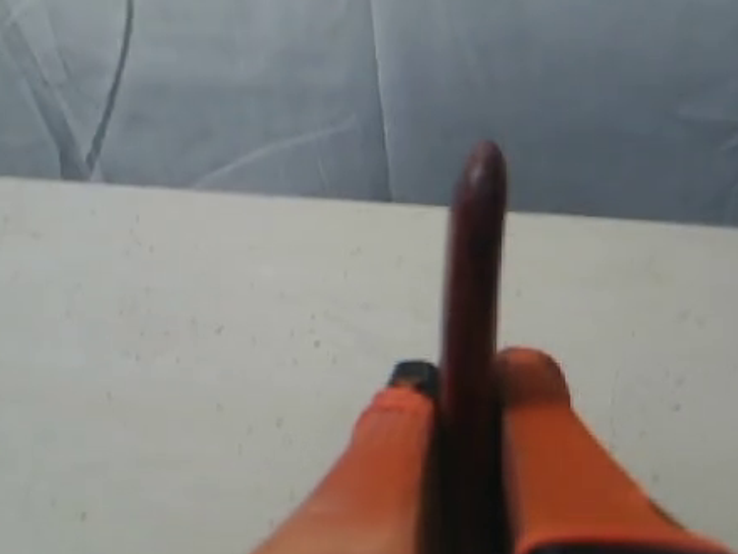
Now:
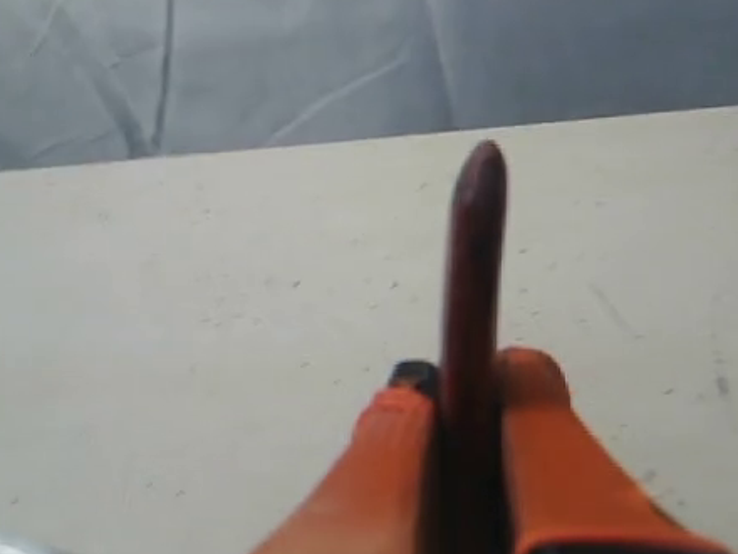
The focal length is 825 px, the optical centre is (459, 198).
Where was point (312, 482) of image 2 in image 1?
[217, 525]
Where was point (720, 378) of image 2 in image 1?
hidden
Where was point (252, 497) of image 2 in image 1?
[155, 533]
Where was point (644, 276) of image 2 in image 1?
hidden
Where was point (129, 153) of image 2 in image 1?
[63, 172]
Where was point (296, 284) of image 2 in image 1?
[221, 330]
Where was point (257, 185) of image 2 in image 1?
[193, 227]
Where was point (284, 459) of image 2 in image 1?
[191, 499]
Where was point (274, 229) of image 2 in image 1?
[205, 272]
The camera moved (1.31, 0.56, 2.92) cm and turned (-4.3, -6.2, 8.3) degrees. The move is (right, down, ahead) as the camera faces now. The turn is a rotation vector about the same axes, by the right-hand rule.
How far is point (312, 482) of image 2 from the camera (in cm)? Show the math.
Same point in image 1: (217, 525)
Lens distortion: small
With the camera's turn undone = (217, 525) rotated by (4.3, 6.2, -8.3) degrees = (359, 473)
Disparity in x = 359 - 312 = 47 px
Pixels from centre = 359 - 459 = -100 px
Depth = (focal length × move right - pixels from centre × move ahead) / disparity = (825 × 1.31 - (-100) × 2.92) / 47 = (1080.75 - (-292)) / 47 = 1372.75 / 47 = 29.2 cm
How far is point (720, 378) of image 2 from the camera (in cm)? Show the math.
Same point in image 1: hidden, so can't triangulate
Depth by eye ≈ 29.4 cm
